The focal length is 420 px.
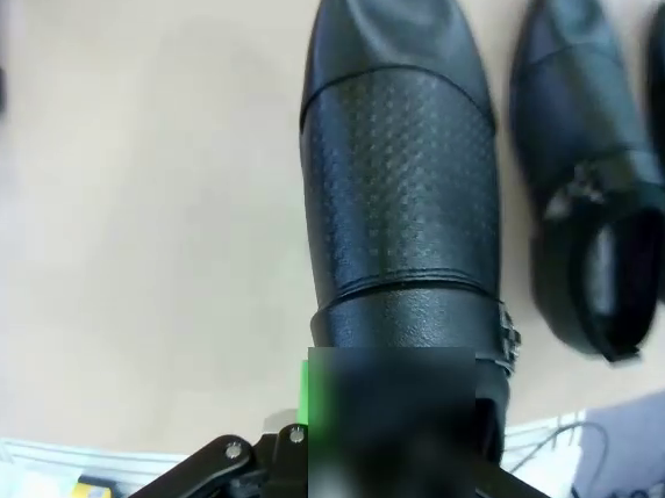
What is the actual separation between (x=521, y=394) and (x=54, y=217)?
0.432 meters

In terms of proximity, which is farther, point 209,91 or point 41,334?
point 41,334

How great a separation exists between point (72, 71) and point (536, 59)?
329 mm

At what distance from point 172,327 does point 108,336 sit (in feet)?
0.217

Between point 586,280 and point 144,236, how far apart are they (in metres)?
0.309

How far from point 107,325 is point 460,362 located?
32.0cm

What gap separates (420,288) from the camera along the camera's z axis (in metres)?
0.112

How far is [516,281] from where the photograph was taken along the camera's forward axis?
12.06 inches

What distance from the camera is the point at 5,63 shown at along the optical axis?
0.838ft

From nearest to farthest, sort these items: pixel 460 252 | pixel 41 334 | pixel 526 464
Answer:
pixel 460 252, pixel 41 334, pixel 526 464

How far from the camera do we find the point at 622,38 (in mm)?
245

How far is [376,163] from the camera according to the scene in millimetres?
121

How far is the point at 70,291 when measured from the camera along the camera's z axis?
316mm

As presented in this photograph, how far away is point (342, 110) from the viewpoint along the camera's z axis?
4.97 inches

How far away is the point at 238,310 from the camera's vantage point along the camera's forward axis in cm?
31.7

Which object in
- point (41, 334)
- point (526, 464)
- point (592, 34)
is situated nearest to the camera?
point (592, 34)

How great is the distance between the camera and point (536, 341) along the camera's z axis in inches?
12.69

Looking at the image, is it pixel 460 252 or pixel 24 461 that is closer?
pixel 460 252

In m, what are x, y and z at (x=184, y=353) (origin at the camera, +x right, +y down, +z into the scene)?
(-0.124, 0.087, 0.330)

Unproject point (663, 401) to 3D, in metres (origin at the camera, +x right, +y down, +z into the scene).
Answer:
(1.459, 0.647, 1.356)

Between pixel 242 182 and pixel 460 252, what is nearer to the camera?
pixel 460 252

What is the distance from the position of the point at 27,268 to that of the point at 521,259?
419mm

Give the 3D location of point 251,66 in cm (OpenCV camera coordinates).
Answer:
(-5.4, -12.3, 26.3)
